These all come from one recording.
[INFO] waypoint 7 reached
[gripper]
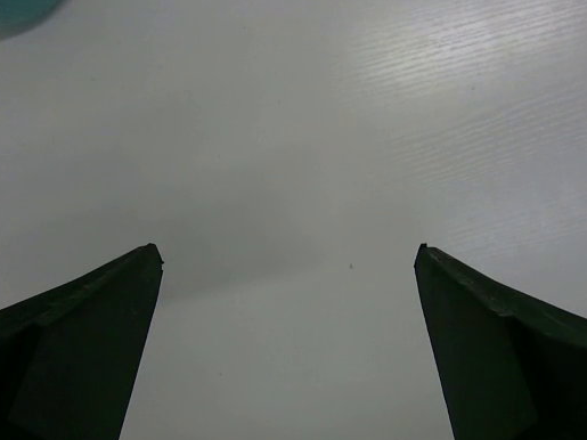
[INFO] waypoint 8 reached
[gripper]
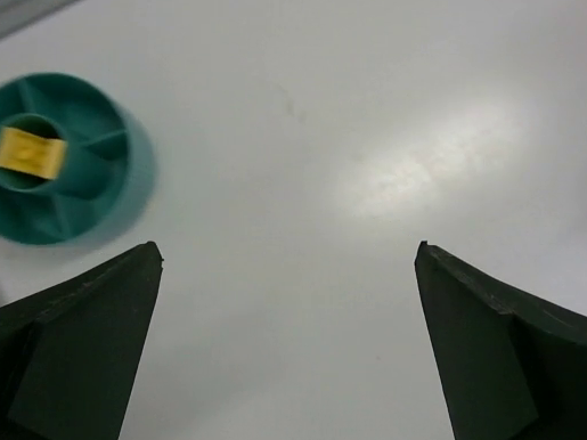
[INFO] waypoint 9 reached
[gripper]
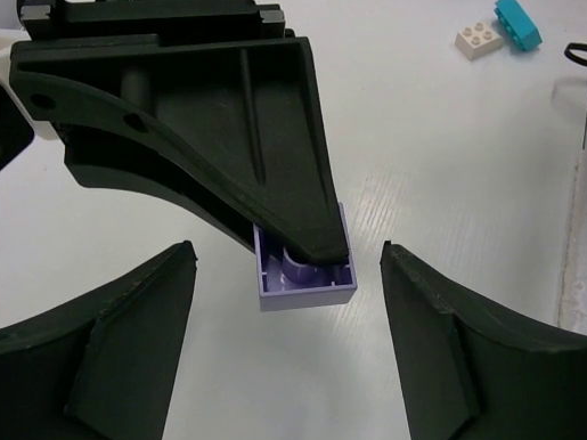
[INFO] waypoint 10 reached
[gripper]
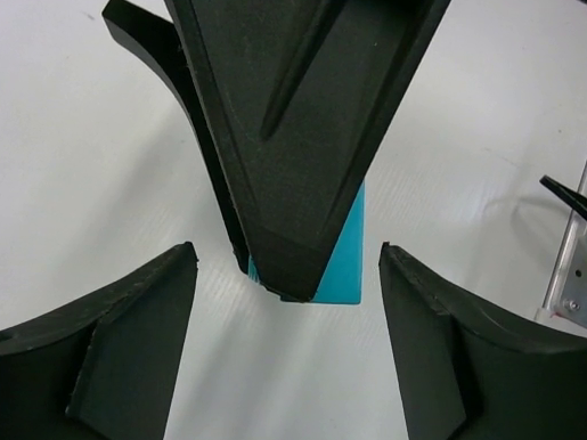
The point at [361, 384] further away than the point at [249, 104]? Yes.
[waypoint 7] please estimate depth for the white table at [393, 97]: 0.316 m.
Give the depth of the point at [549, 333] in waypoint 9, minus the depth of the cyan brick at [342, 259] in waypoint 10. -0.030 m.
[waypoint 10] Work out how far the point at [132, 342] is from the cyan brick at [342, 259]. 0.050 m.
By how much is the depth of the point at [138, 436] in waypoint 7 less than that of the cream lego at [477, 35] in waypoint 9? 0.089 m.
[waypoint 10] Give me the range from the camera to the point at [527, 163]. 0.409 m.
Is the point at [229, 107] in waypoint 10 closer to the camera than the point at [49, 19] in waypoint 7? Yes.
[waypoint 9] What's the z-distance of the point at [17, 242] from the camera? 0.472 m.
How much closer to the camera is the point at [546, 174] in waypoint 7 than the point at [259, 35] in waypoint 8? 0.148 m.
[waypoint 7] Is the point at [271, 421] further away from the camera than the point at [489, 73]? Yes.
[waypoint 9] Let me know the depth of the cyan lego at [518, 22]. 0.483 m.
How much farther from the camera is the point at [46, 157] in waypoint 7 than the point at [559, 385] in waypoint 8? 0.269 m.
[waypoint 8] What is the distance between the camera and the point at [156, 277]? 0.153 m.
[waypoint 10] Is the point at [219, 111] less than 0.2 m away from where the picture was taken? Yes.
